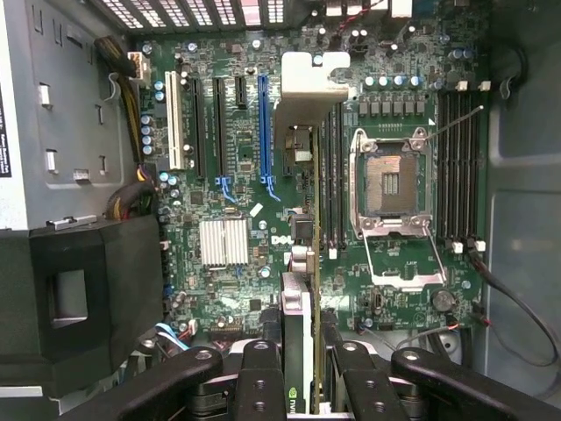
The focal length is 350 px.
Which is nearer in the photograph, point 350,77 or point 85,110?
point 85,110

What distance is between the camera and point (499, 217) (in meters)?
0.308

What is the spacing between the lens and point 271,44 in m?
0.312

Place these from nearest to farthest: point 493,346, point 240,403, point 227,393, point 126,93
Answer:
1. point 240,403
2. point 227,393
3. point 126,93
4. point 493,346

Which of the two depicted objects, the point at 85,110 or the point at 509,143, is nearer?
the point at 85,110

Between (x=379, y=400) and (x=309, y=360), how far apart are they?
0.055 metres

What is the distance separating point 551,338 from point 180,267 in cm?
30.6

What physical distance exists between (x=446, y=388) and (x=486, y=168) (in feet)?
0.955

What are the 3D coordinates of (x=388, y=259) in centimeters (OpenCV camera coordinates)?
(10.5, 4.3, 33.1)

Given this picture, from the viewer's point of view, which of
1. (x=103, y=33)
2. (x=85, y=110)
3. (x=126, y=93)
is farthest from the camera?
(x=126, y=93)

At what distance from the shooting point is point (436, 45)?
1.017 ft

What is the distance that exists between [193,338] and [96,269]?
158 millimetres

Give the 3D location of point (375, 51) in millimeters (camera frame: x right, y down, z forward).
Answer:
(87, -148, 311)

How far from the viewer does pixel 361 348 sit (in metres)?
0.109

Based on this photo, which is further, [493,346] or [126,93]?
[493,346]

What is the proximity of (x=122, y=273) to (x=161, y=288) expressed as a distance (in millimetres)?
75

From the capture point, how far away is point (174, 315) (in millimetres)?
337

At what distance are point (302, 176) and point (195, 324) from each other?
0.176 metres

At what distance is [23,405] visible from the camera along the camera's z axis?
0.684 ft

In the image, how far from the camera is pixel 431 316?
0.336 meters

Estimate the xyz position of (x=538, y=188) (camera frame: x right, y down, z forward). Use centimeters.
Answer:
(19.8, -2.0, 26.1)

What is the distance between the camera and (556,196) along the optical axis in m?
0.245

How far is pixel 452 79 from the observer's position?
1.017ft
